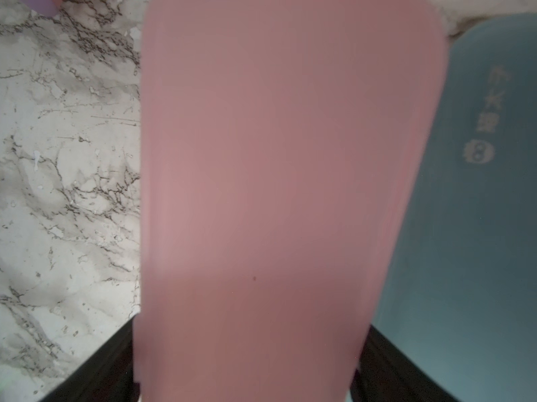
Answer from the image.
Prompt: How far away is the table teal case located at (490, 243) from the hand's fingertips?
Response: 0.118 meters

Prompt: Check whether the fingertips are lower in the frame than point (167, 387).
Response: no

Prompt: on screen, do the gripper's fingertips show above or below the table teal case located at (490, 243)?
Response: below

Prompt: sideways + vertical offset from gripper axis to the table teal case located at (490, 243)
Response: 0.113 meters right and 0.023 meters up

